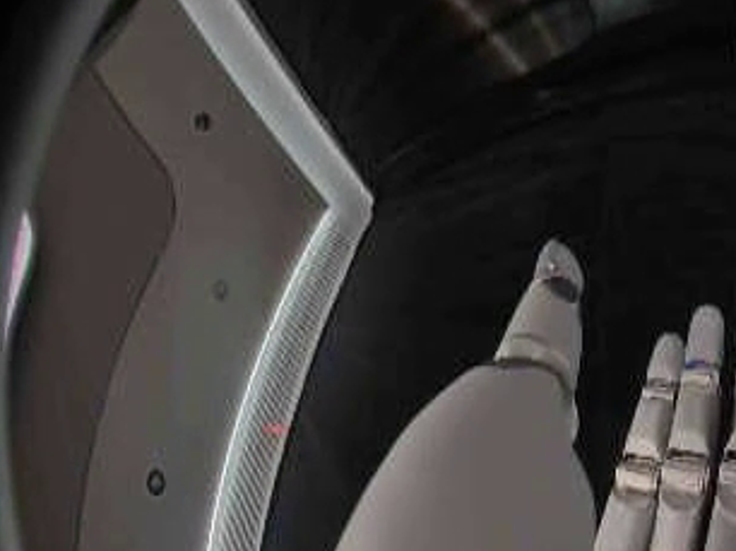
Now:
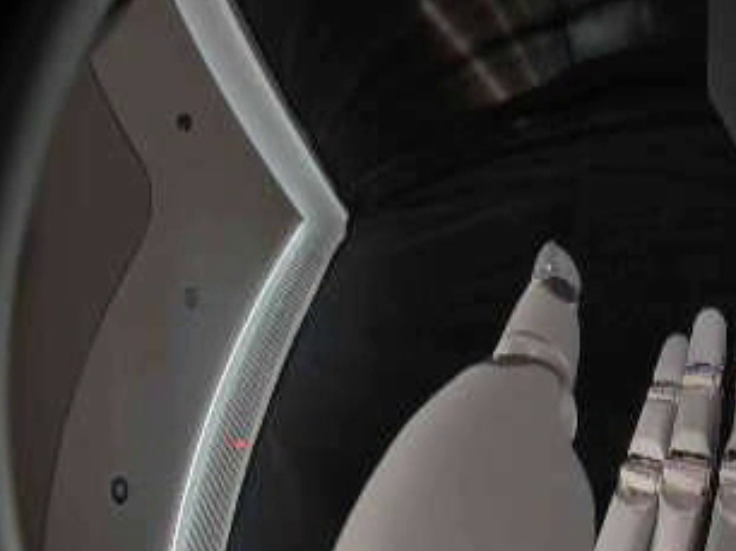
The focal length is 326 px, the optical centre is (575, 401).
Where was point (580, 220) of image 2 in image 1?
[610, 191]
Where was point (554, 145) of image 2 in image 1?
[579, 116]
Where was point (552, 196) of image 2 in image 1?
[579, 168]
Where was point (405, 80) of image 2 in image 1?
[423, 60]
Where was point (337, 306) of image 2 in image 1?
[365, 290]
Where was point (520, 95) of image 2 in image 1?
[541, 66]
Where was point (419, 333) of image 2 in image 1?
[448, 312]
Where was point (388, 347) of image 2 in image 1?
[417, 328]
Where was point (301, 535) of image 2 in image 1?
[335, 518]
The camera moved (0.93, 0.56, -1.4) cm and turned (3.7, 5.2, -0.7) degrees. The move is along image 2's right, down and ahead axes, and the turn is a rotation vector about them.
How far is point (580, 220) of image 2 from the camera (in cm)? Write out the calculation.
Same point in image 1: (610, 191)
Lens distortion: too large to triangulate
Estimated depth ≈ 88.3 cm
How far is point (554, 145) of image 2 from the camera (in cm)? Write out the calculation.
Same point in image 1: (579, 116)
Lens distortion: too large to triangulate
Estimated depth ≈ 106.6 cm
